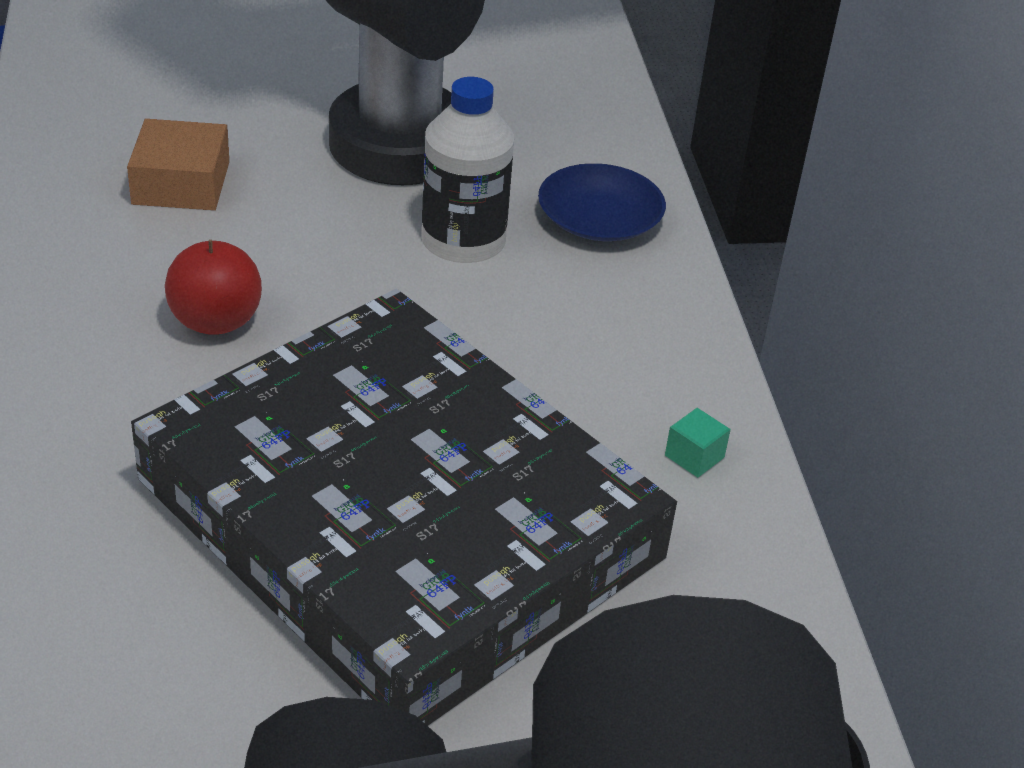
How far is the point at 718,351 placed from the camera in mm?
1143

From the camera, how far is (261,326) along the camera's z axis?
112.9 centimetres

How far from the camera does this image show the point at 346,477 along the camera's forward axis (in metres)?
0.950

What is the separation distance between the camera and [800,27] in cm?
220.3

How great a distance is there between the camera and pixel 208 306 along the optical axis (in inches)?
42.52

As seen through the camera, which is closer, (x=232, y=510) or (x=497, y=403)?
(x=232, y=510)

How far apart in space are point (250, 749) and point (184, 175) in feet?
1.823

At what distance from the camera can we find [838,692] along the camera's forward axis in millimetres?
509

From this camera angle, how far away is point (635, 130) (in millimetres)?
1355

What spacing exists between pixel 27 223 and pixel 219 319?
0.214 meters

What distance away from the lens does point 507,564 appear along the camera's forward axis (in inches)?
35.73

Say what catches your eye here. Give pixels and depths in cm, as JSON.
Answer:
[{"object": "box", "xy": [178, 164], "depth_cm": 120.8}, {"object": "bowl", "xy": [601, 201], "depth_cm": 126.6}]

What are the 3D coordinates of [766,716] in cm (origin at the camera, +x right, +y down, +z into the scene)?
(7.5, 9.8, 46.9)

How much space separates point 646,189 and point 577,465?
0.363 m

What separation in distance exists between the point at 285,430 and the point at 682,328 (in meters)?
0.327

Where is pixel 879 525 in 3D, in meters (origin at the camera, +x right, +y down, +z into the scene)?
(0.376, 0.145, 1.635)

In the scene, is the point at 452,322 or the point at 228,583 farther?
the point at 452,322

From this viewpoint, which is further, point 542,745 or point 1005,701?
point 1005,701
